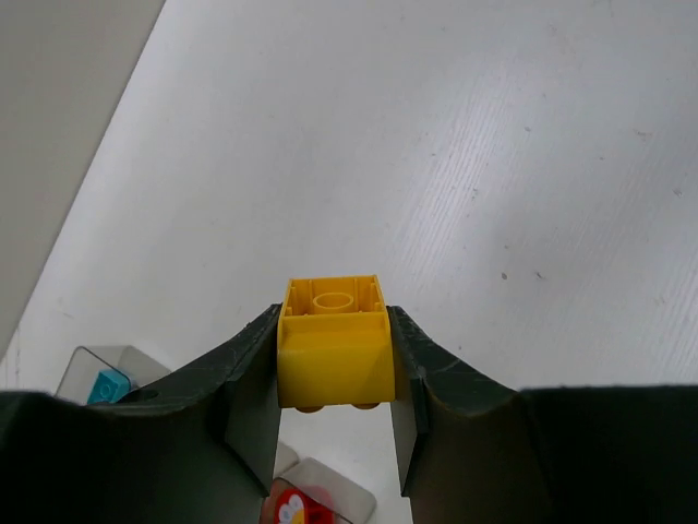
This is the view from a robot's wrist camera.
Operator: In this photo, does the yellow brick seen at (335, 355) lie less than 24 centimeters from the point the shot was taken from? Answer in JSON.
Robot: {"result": true}
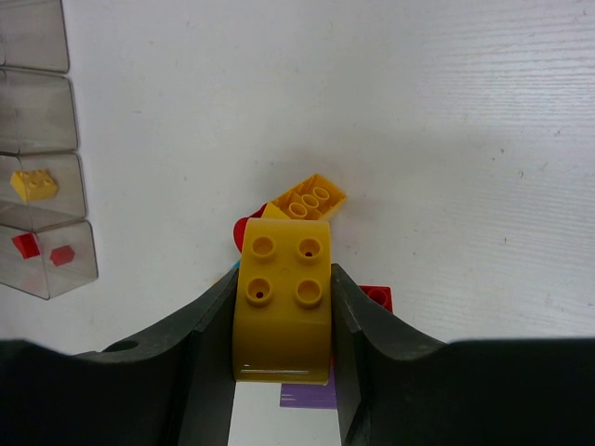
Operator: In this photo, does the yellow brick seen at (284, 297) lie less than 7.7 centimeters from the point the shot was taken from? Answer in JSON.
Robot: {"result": false}
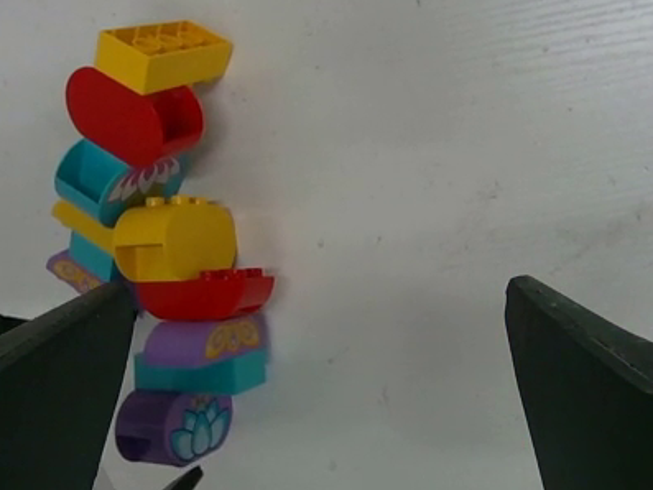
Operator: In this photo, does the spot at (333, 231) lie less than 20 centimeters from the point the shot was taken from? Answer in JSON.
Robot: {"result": false}
